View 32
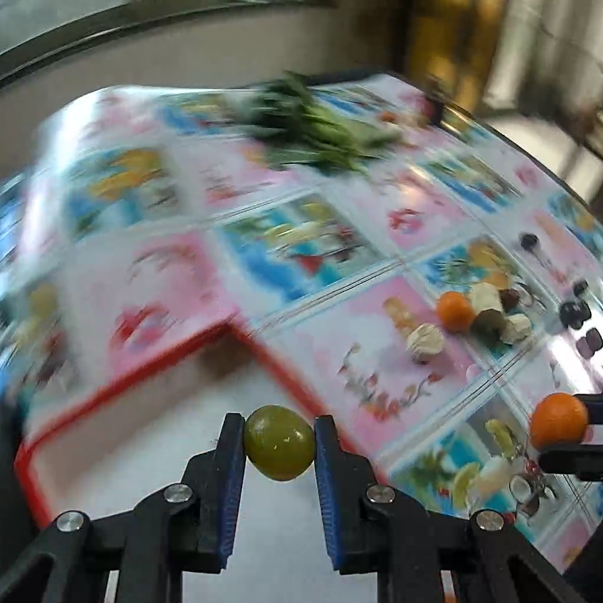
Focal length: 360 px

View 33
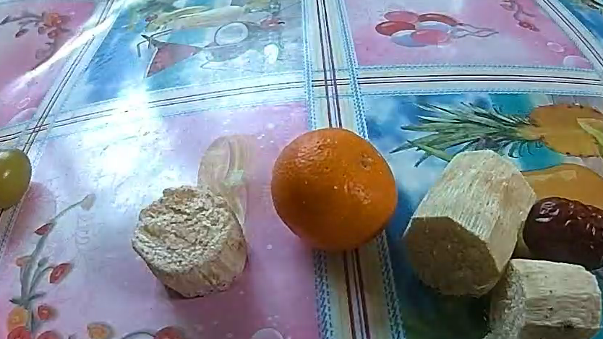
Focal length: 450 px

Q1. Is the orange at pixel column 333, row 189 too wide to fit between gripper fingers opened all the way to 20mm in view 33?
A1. yep

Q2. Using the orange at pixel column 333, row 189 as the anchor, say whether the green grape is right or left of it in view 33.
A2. left

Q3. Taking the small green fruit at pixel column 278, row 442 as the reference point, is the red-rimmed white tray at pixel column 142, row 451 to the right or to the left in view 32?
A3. left

